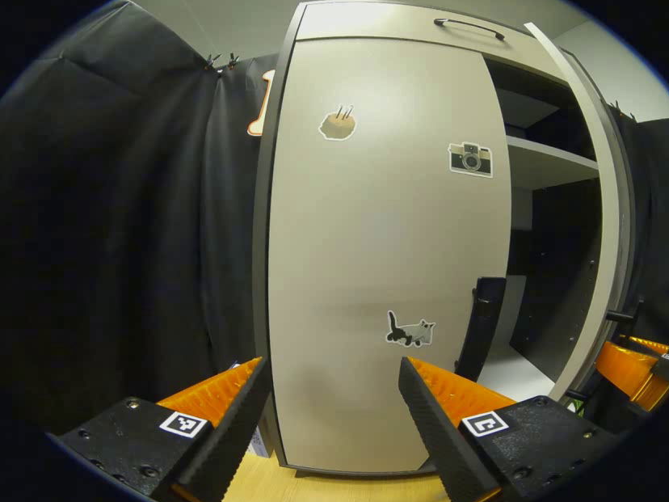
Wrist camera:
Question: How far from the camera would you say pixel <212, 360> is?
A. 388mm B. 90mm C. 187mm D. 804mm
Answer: D

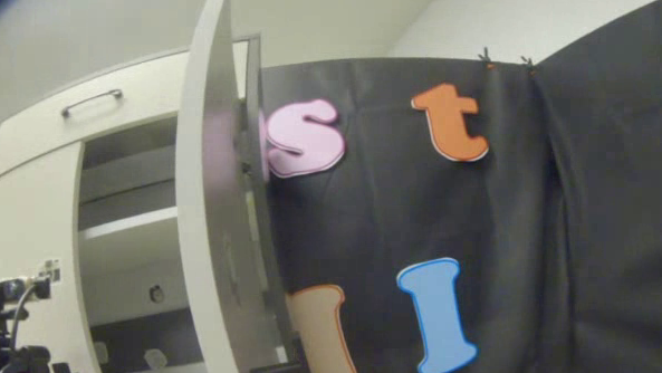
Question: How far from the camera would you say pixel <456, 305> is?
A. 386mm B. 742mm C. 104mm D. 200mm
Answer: B

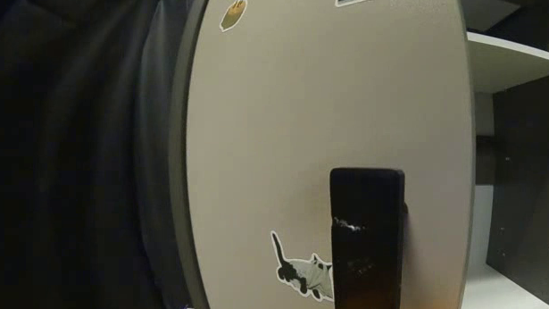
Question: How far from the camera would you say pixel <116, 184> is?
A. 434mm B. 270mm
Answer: B

